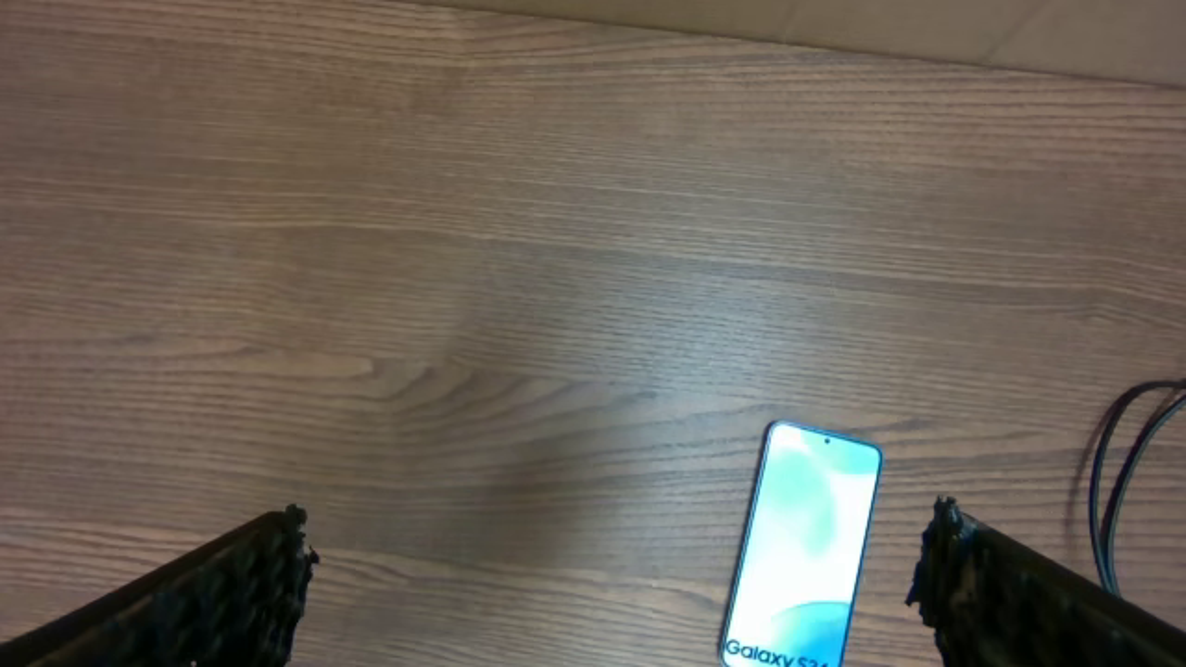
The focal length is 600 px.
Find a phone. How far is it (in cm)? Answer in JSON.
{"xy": [788, 619], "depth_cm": 37.5}
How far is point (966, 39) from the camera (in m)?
0.41
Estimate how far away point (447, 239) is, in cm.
40.7
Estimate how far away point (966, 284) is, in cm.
40.9
